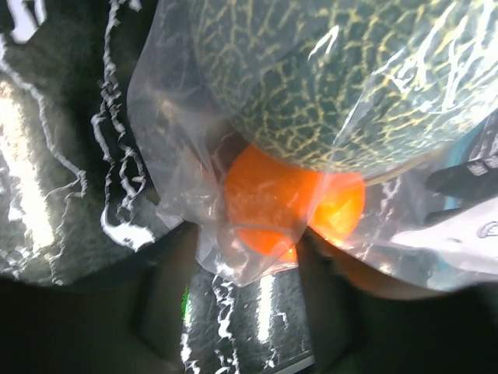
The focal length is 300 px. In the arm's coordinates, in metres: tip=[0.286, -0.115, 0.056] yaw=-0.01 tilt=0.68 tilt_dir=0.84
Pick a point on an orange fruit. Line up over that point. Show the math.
Orange fruit: pixel (272, 195)
Where the gripper would land: (246, 229)
Offset right in the image ≈ 0.007 m
Offset up in the image ≈ 0.021 m
Image right, in the arm's axes = (cos(yaw), sin(yaw)) = (cos(-0.01), sin(-0.01)) = (1.000, -0.010)
Image up, in the arm's axes = (-sin(yaw), cos(yaw)) = (0.010, 1.000)
Move = offset right × image right + offset up × image up = 0.007 × (1.000, -0.010) + 0.021 × (0.010, 1.000) = (0.007, 0.021) m
New position = tip + move = (0.286, -0.115) + (0.007, 0.021) = (0.293, -0.094) m
Distance to move = √(0.007² + 0.021²) = 0.022 m
Lined up already (within 0.02 m)? 0.022 ≥ 0.02, so no
